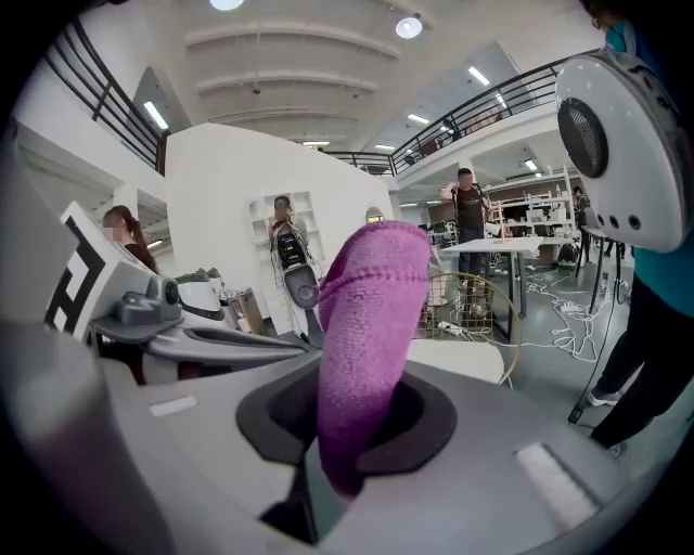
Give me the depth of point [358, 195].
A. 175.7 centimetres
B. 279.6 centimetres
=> B
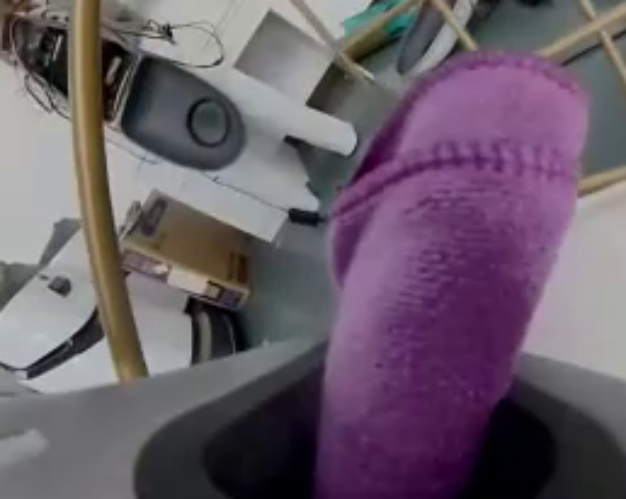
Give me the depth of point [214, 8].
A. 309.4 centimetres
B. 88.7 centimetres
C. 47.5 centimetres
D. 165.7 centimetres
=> D
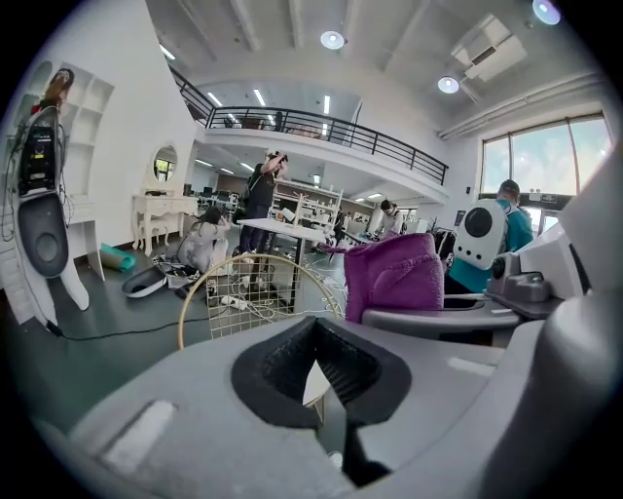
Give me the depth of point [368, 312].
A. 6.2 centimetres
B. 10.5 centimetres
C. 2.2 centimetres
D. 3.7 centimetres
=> B
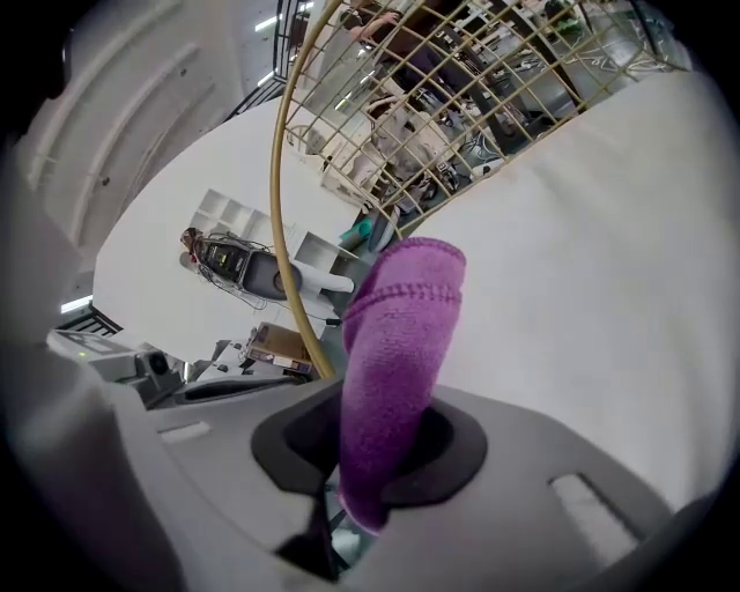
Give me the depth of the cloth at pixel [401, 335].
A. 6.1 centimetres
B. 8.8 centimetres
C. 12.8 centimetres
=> A
